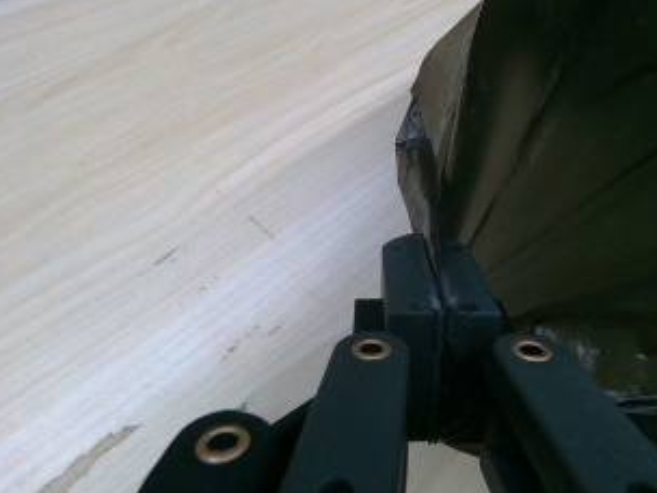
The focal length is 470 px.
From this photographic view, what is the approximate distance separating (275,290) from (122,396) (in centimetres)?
7.5

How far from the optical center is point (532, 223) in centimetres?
13.0

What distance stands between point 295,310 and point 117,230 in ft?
0.321

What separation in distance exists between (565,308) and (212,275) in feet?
0.516

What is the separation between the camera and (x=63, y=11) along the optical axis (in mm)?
341

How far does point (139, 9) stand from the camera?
0.347 metres

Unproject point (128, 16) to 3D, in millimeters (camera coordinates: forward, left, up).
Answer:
(342, 139, 162)

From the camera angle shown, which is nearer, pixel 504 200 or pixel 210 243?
pixel 504 200

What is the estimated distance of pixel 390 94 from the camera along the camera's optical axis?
30.5 cm

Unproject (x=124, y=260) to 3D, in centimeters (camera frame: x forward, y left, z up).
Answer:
(23.1, 9.5, -0.7)

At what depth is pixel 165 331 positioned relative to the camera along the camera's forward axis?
211 millimetres

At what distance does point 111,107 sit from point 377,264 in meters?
0.186

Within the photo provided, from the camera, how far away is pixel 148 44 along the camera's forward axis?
32.5cm

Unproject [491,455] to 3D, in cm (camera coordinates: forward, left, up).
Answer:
(7.0, -2.5, -3.2)

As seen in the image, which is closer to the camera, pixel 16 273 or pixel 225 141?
pixel 16 273

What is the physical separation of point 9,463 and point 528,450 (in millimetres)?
195

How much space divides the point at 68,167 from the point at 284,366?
16.2 cm

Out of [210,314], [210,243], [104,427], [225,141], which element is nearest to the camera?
[104,427]

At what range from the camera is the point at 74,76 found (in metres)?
0.303

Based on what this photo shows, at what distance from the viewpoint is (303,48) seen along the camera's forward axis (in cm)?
32.8

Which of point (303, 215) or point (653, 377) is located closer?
point (653, 377)

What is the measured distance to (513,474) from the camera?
0.215ft

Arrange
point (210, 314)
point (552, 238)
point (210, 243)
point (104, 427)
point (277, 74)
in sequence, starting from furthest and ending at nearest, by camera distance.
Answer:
point (277, 74) > point (210, 243) > point (210, 314) > point (104, 427) > point (552, 238)
